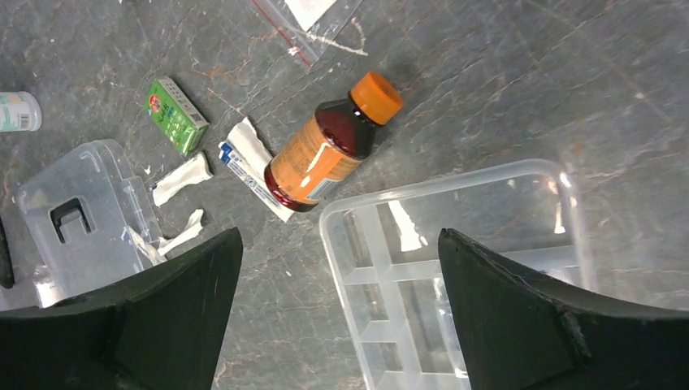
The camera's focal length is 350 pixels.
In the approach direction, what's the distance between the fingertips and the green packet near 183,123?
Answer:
approximately 5.8 inches
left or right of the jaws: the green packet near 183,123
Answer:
left
